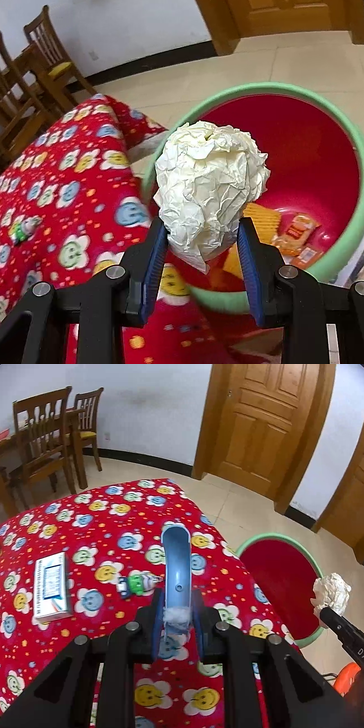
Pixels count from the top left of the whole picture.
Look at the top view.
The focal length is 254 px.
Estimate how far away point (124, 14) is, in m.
1.547
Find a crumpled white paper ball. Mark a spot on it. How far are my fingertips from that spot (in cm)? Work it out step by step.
Where the fingertips would meet: pixel (206, 229), depth ≈ 12.9 cm
Crumpled white paper ball: pixel (211, 182), depth ≈ 10.1 cm
Ahead = object depth - fingertip depth = 10.1 - 12.9 = -2.8 cm
Right of the fingertips ≈ 0.1 cm
Down from the fingertips ≈ -2.7 cm
Total distance = √(ahead² + right² + down²) = √((-2.8)² + 0.1² + (-2.7)²) = 3.9 cm
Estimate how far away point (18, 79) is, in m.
1.035
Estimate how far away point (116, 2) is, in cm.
147.7
